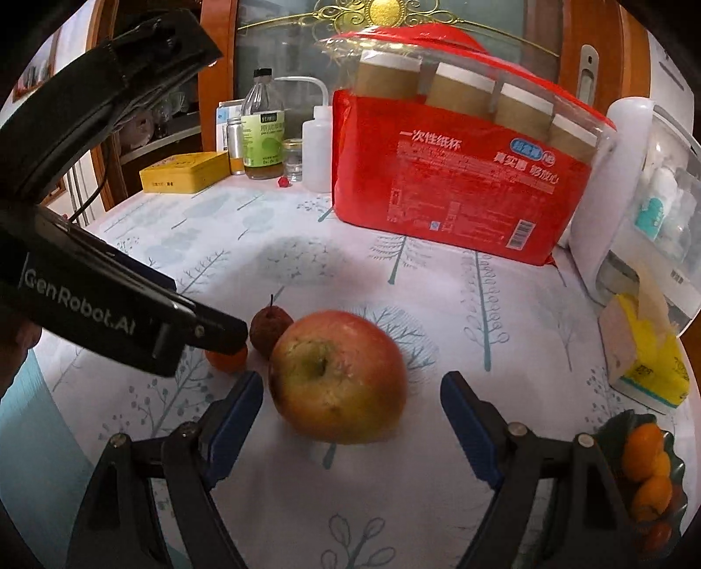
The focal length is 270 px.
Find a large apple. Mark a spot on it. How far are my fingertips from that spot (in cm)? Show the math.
Where the fingertips would meet: pixel (353, 374), depth ~ 12.9 cm
Large apple: pixel (338, 377), depth ~ 10.1 cm
Forward = object depth - fingertip depth = 10.1 - 12.9 = -2.8 cm
Right of the fingertips ~ -0.6 cm
Down from the fingertips ~ -0.7 cm
Distance = sqrt(forward**2 + right**2 + down**2) = sqrt((-2.8)**2 + (-0.6)**2 + (-0.7)**2) = 2.9 cm
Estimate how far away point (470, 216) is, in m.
0.247
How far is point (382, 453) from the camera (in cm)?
12.7
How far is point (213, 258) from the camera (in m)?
0.238
